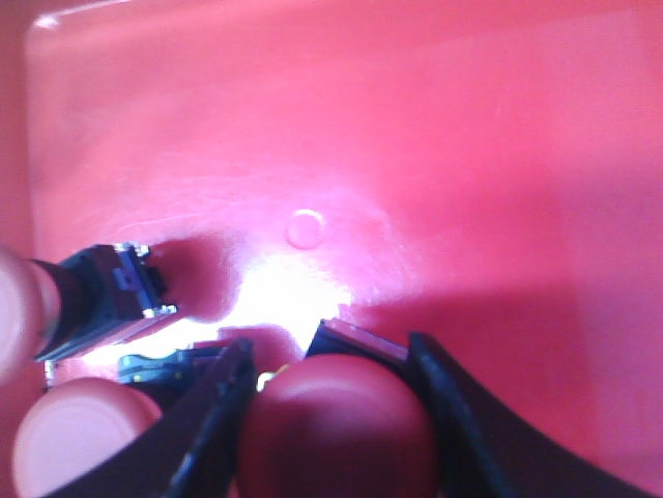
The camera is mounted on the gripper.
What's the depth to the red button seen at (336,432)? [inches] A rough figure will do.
About 3 in.

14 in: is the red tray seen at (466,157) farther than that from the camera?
no

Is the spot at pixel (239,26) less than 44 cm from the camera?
yes

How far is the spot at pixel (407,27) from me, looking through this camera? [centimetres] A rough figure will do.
Somewhere near 19 cm.

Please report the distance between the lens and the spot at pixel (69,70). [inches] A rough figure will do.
It's roughly 9 in from the lens.

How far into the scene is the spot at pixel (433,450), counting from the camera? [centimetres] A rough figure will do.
9 cm or so.

